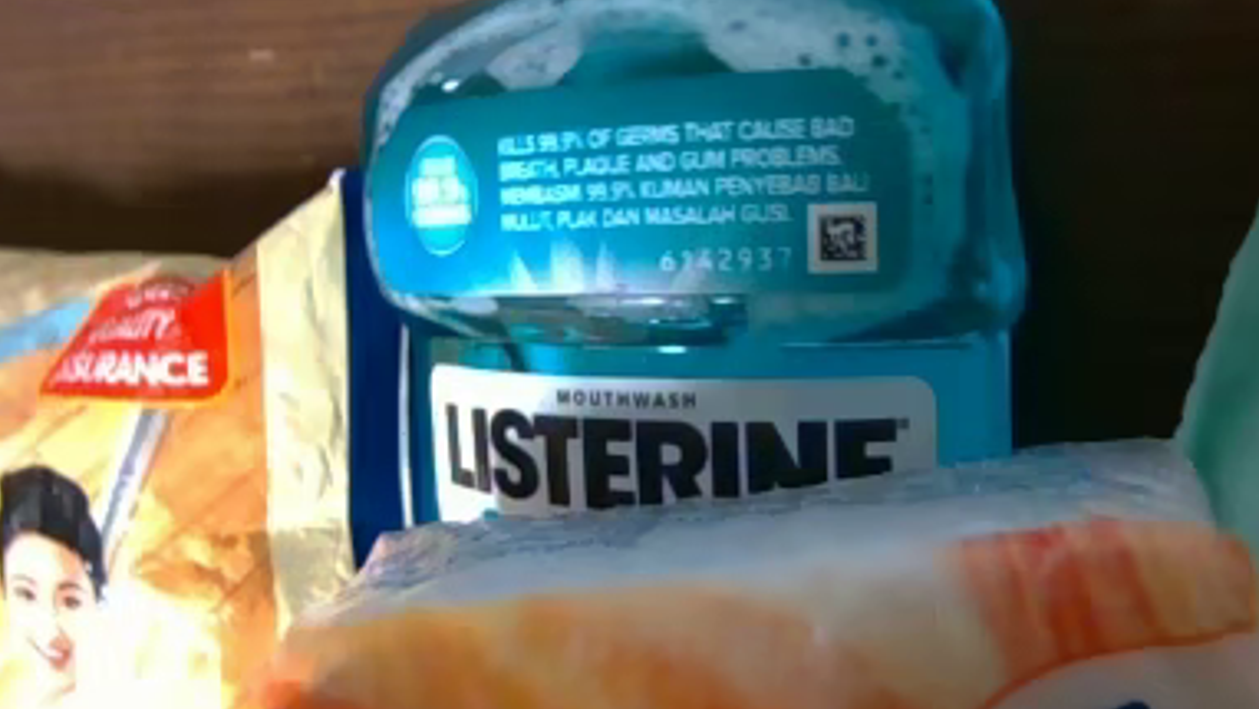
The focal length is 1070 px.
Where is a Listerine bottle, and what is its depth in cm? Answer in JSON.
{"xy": [697, 255], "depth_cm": 9.4}
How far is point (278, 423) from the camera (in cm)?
12.1
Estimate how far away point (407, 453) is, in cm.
12.6
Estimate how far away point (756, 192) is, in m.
0.092
